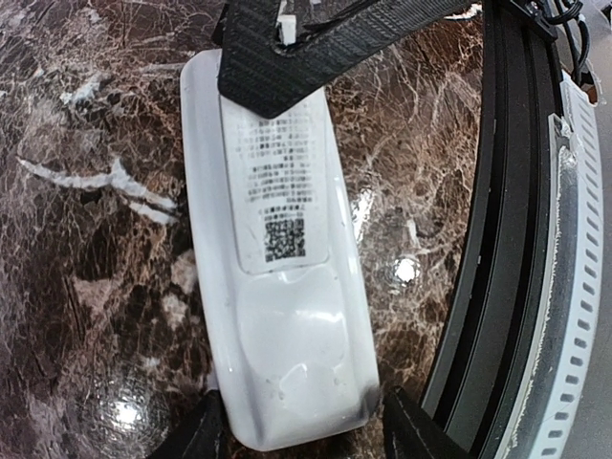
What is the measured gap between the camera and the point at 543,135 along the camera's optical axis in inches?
6.10

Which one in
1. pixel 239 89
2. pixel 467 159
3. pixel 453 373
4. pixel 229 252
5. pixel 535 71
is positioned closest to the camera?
pixel 239 89

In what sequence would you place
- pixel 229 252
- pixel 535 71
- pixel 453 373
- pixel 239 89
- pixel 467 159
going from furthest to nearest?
pixel 535 71
pixel 467 159
pixel 453 373
pixel 229 252
pixel 239 89

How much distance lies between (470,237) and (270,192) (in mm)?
97

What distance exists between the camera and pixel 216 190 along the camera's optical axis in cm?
8.9

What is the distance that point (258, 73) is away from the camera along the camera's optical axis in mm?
62

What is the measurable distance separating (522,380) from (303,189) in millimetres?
141

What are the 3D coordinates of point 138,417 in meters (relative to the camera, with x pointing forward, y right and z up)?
(0.089, -0.053, -0.062)

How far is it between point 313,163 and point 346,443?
98mm

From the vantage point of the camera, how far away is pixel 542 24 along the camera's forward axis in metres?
0.181

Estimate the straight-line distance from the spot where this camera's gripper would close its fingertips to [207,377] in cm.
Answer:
3.3

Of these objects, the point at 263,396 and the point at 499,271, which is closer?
the point at 263,396

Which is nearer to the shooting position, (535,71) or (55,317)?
(55,317)

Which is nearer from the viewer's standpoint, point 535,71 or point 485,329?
point 485,329

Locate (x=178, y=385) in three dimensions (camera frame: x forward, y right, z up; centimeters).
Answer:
(9.4, -3.9, -5.0)

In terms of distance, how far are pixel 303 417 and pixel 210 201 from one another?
6.6 centimetres

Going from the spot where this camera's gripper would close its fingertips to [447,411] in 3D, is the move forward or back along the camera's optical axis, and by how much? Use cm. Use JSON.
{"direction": "forward", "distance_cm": 2.0}

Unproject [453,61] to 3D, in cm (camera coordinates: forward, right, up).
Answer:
(14.8, 8.5, 9.2)

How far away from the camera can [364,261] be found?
0.379 feet

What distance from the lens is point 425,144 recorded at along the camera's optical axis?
0.431 feet

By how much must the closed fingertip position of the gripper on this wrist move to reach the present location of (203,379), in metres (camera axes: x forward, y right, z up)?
(0.004, -0.033, 0.006)

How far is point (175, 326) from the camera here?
9.8 cm

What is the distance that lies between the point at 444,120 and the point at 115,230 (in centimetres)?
14.4

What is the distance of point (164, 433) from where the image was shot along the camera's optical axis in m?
0.090

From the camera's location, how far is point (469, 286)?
124 mm

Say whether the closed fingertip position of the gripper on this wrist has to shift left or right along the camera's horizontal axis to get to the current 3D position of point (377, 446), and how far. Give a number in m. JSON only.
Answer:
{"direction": "right", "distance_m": 0.028}

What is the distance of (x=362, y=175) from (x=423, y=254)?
39mm
